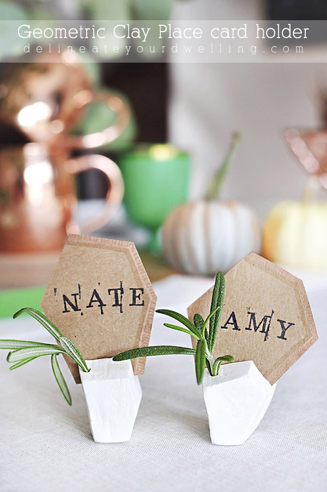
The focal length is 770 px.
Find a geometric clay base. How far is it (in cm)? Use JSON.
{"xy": [236, 402], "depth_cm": 33.7}
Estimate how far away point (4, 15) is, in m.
0.735
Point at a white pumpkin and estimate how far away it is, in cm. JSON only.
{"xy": [209, 236], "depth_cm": 62.3}
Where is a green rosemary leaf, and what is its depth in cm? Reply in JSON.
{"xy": [154, 351], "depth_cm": 33.3}
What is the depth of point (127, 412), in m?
0.342
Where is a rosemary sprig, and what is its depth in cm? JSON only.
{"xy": [194, 332], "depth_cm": 34.0}
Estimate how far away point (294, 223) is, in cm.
64.4
